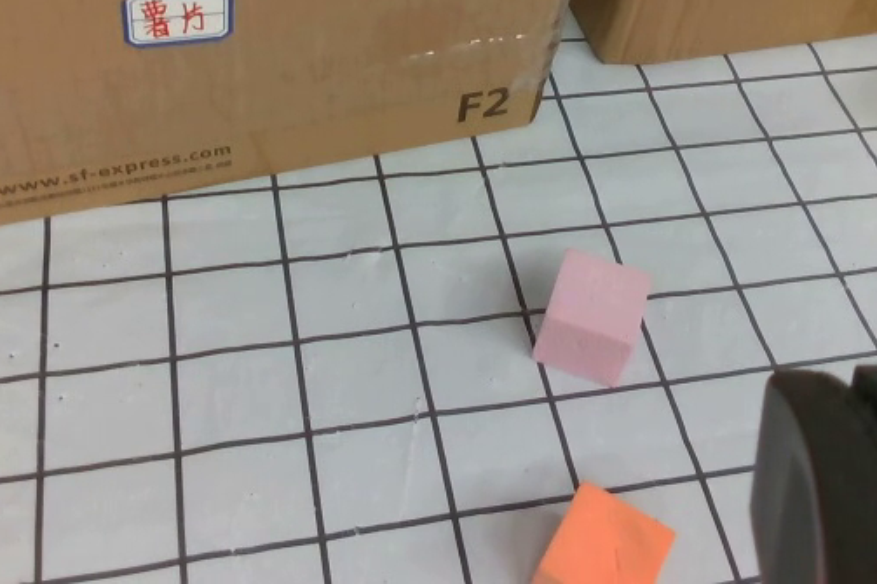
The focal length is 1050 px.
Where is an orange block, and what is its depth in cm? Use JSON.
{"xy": [605, 541], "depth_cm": 34.0}
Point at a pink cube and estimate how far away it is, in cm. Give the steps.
Location: (598, 300)
Opposite edges: (576, 376), (613, 262)
Span in the image = sqrt((613 - 576)^2 + (376 - 262)^2) = 120 px
True span: about 4.8 cm
Depth = focal length * true span / span in the image = 1050 * 4.8 / 120 = 42.0 cm
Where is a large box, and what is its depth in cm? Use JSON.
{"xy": [386, 21], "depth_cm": 41.1}
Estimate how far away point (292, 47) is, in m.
0.406
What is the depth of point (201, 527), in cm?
36.6
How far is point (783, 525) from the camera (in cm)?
10.4
